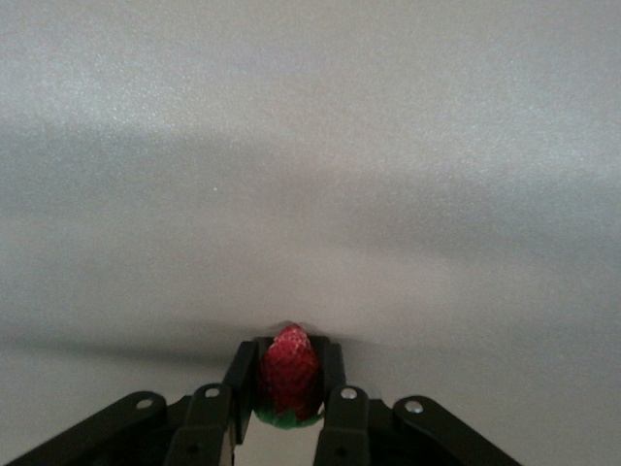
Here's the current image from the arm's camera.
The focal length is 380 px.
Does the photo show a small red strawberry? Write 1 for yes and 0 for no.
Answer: 1
